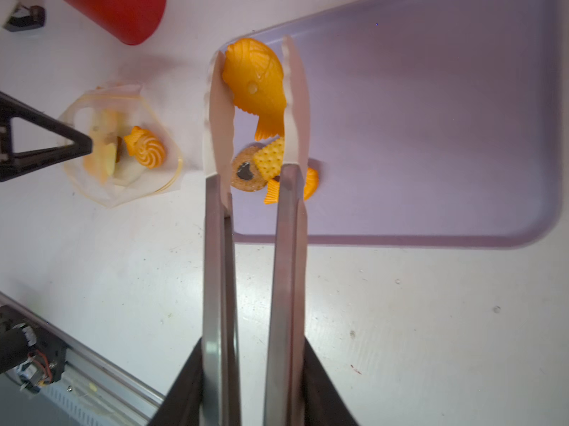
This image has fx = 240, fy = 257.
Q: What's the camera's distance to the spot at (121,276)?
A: 342 mm.
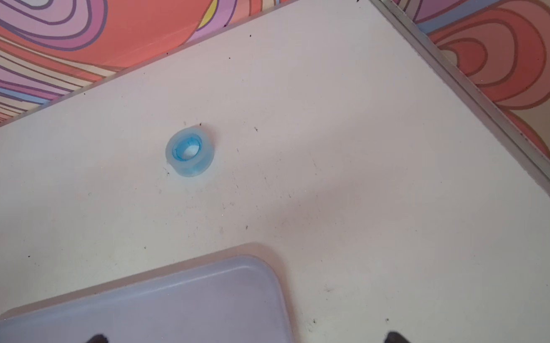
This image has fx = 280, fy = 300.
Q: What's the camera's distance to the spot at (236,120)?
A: 348 mm.
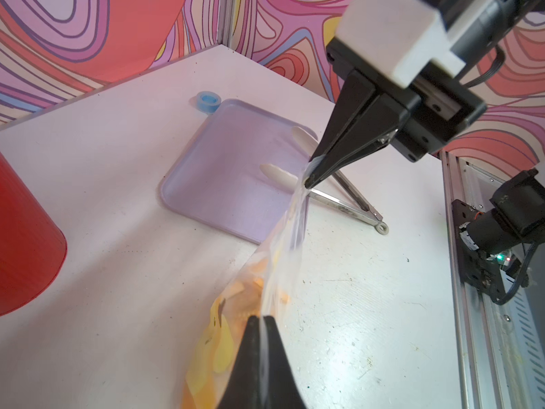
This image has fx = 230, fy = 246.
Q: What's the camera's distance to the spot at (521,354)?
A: 352 mm.
